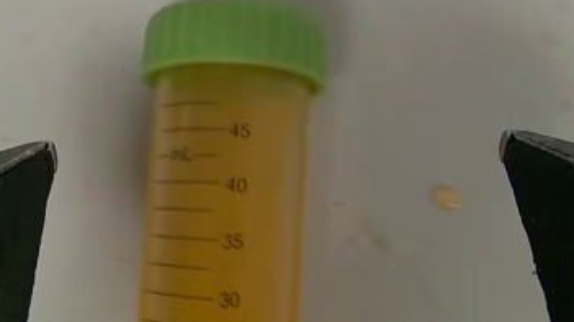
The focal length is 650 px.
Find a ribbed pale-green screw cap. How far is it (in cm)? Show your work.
Location: (241, 31)
Opposite edges: (145, 37), (325, 46)
Apparent span = √((325 − 145)² + (46 − 37)²) = 180 px
True span ≈ 3.4 cm
Distance = focal length × true span ÷ apparent span = 650 × 3.4 ÷ 180 = 12.3 cm
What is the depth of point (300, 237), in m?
0.121
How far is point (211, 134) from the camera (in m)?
0.115
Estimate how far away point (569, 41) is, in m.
0.134
